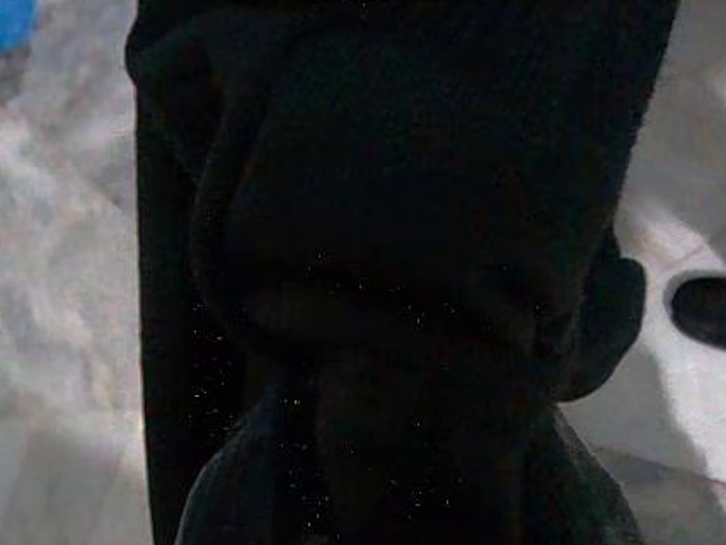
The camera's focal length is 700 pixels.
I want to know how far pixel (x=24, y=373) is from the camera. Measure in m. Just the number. 0.839
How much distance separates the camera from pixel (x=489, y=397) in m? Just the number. 0.065
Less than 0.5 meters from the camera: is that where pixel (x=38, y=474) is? No
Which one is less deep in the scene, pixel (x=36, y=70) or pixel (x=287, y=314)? pixel (x=287, y=314)
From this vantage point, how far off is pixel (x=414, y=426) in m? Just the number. 0.064
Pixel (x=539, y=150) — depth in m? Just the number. 0.067
